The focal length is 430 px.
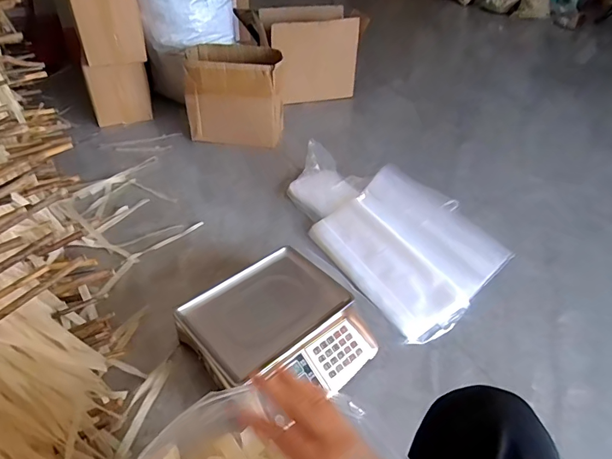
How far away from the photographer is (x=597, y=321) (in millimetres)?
1056

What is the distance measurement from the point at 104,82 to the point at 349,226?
3.798 ft

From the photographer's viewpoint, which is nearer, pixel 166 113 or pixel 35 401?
pixel 35 401

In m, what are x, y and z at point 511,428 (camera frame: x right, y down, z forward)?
(0.214, 0.206, 0.448)

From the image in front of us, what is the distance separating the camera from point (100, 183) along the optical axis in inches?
57.46

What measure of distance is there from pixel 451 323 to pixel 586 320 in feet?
1.096

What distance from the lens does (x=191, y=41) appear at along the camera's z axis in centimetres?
181.6

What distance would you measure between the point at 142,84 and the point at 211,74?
380mm

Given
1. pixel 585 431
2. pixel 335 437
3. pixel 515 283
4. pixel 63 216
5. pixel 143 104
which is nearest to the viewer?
pixel 335 437

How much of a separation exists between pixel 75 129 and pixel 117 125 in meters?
0.163

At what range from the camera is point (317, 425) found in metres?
0.318

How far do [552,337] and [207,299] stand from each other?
0.822 meters

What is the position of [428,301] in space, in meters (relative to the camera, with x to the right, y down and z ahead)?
(0.310, 0.182, 1.093)

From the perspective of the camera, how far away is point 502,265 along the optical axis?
113.9cm

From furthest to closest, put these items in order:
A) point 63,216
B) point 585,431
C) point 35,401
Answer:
point 63,216, point 585,431, point 35,401

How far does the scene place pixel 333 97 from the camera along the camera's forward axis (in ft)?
6.933

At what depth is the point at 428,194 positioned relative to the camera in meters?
1.283

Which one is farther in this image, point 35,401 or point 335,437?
point 35,401

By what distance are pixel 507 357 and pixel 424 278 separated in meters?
0.264

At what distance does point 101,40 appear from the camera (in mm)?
1593

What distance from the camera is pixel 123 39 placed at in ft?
5.313

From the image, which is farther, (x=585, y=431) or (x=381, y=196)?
(x=381, y=196)

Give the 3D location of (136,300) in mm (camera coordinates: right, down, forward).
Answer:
(-456, 192, 1158)
